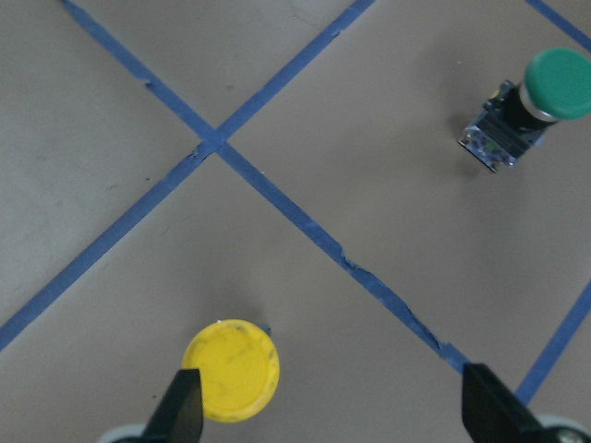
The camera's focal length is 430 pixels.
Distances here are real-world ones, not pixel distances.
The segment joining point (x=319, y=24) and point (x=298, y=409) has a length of 9.7 inches.
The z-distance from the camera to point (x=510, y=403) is 4.6 inches.
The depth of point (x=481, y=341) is 9.9 inches.
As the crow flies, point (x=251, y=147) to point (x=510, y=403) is 7.9 inches.
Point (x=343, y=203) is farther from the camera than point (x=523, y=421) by 6.1 inches.
